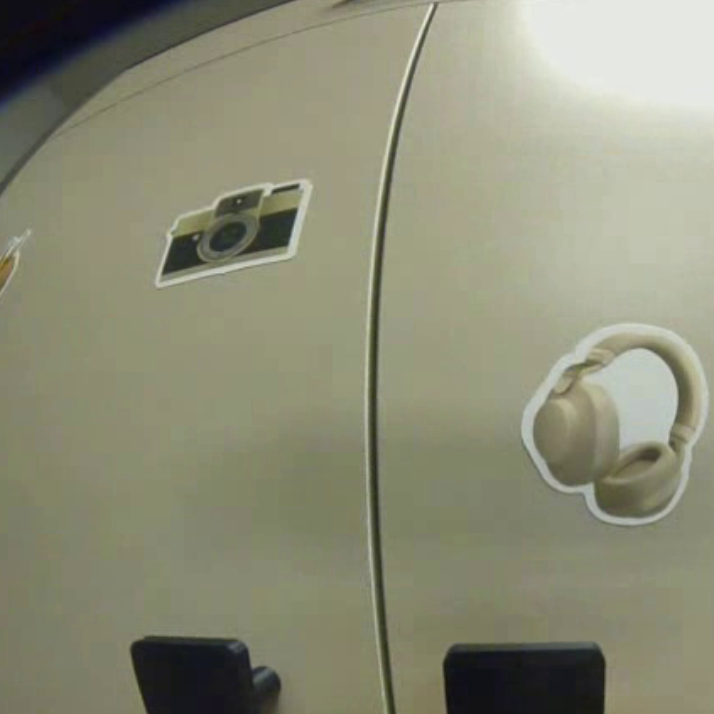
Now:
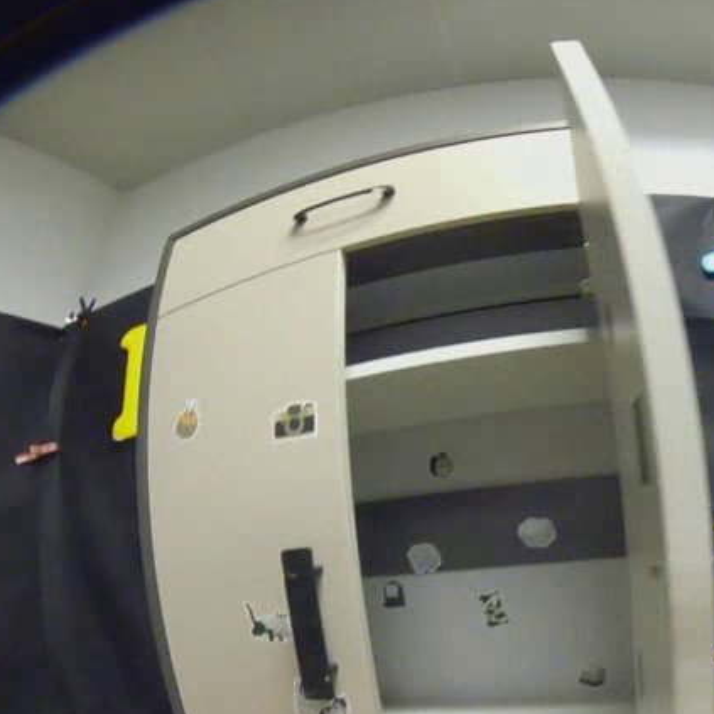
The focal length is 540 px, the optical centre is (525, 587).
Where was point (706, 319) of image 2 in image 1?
out of view
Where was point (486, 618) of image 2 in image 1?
hidden
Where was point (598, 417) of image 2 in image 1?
hidden
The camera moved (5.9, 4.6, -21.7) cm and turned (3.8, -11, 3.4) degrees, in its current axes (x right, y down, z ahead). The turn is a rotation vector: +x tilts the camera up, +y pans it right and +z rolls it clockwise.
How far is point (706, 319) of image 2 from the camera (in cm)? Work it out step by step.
In image 1: out of view, so can't triangulate
Depth ≈ 81.8 cm
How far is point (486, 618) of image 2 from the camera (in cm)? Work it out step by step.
In image 1: hidden, so can't triangulate
Depth ≈ 75.6 cm
